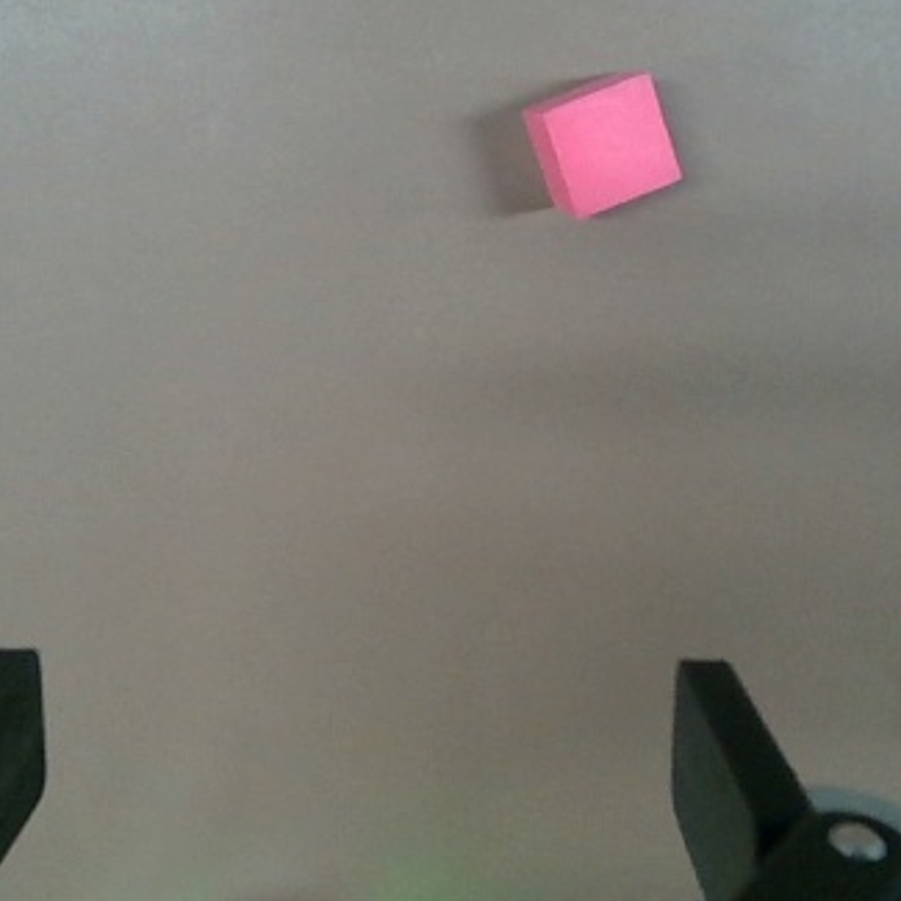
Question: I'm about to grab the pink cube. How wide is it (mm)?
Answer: 66 millimetres or so.

